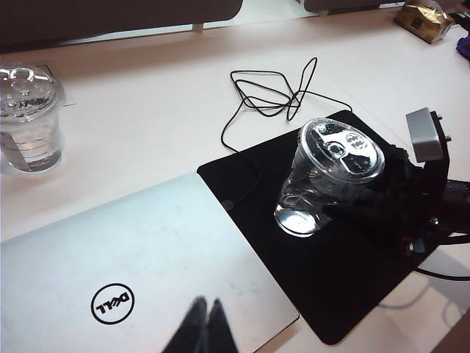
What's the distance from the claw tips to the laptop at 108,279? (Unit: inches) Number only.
11.5

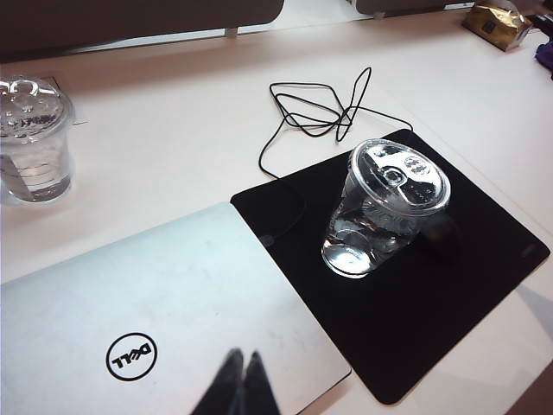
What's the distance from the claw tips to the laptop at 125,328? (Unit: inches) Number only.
11.5

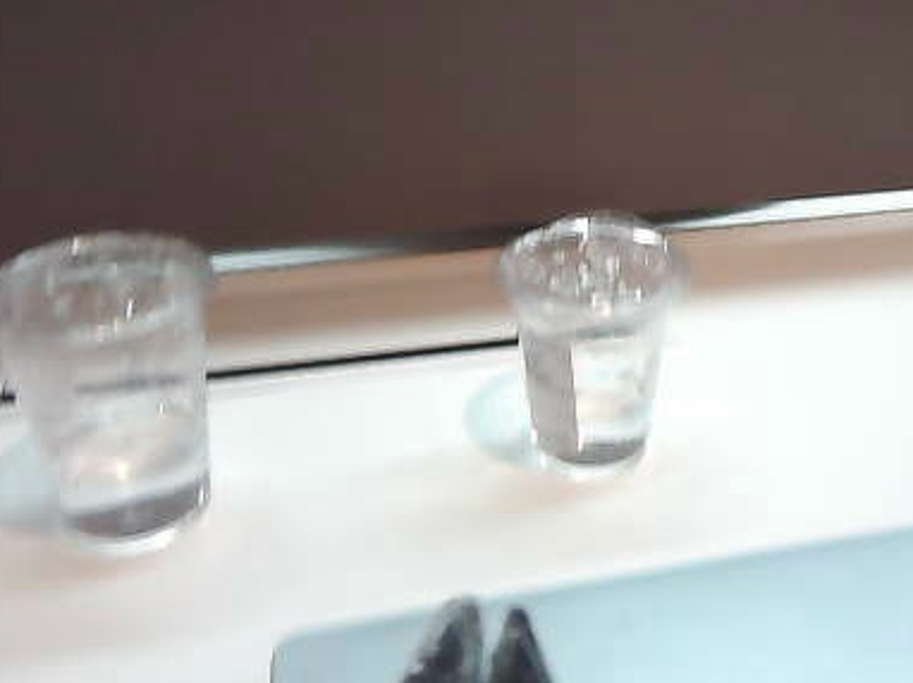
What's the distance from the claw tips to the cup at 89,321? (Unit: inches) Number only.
16.2

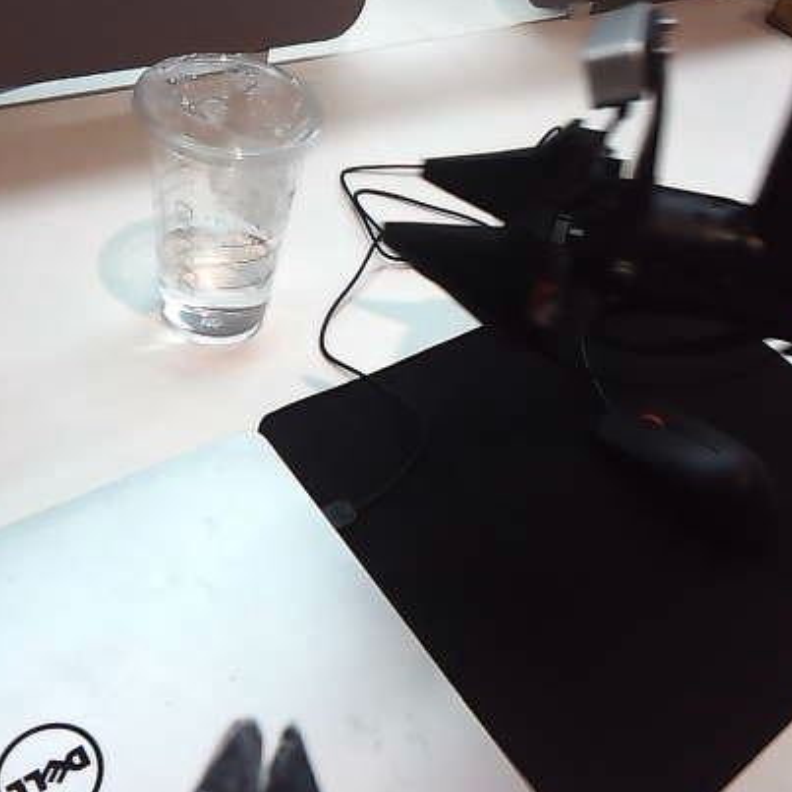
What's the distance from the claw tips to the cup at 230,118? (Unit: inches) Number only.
15.9

